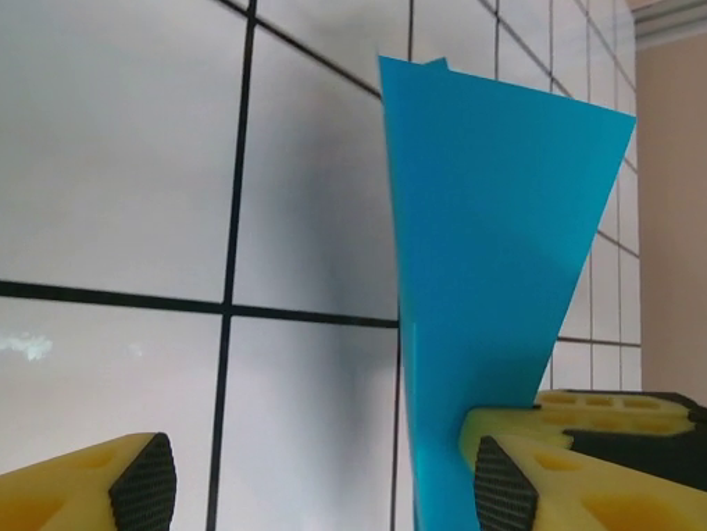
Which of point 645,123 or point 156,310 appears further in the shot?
point 645,123

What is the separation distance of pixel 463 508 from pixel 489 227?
0.096 meters

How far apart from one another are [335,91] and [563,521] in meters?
0.187

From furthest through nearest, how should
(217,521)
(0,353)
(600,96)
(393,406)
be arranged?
(600,96)
(393,406)
(217,521)
(0,353)

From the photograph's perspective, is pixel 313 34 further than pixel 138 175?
Yes

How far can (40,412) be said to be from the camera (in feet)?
0.414

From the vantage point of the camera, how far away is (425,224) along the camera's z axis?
162 mm

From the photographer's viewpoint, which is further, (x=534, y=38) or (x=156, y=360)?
(x=534, y=38)

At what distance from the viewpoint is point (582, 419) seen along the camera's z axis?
0.562ft

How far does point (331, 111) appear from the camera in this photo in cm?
21.7

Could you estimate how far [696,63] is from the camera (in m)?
0.707

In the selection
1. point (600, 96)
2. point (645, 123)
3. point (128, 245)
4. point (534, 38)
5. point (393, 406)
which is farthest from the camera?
point (645, 123)

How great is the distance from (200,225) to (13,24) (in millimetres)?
70

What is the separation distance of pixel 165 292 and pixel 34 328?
3.7 centimetres

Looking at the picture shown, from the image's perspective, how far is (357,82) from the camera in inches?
9.14

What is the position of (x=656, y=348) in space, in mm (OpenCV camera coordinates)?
(360, 98, 677)

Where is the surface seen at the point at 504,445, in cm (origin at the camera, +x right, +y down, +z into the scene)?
(2.3, 2.7, 8.5)

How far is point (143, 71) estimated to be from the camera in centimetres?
15.2

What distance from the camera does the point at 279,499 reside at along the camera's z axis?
0.187 metres

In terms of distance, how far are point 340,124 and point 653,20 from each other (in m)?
0.687

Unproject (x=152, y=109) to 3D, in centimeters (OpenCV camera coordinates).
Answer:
(-5.8, -4.5, 15.3)

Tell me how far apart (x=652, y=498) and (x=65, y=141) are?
140 millimetres

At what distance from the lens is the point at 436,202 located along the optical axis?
0.527ft
